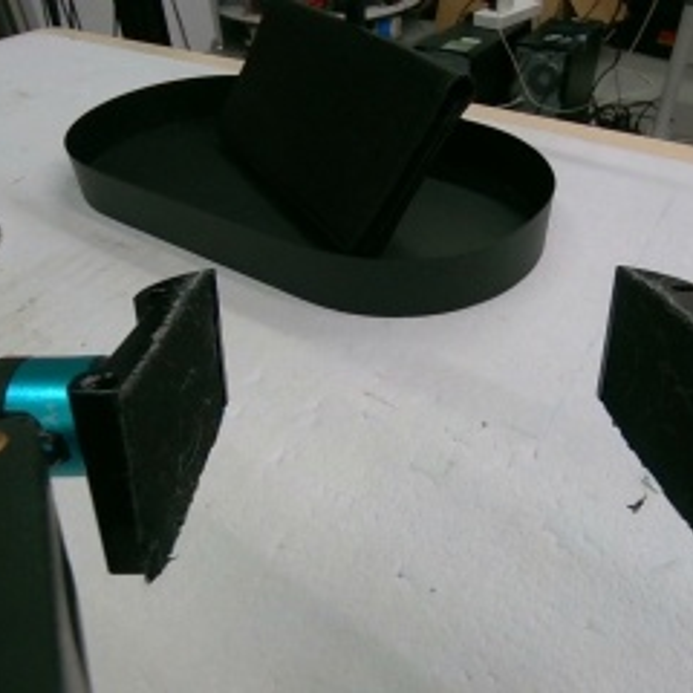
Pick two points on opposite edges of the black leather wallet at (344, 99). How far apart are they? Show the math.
Physical span ≈ 9.5 cm
Endpoints: (291, 212), (374, 37)
Span in the image = √((374 − 291)² + (212 − 37)²) = 194 px
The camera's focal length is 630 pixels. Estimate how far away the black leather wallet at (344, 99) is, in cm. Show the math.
Depth = focal length × physical span / span in the image = 630 × 9.5 / 194 = 30.9 cm
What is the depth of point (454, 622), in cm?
17.1
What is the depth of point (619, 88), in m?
2.231
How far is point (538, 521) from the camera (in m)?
0.194
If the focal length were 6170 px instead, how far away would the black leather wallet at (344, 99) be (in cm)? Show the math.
Depth = focal length × physical span / span in the image = 6170 × 9.5 / 194 = 302.1 cm
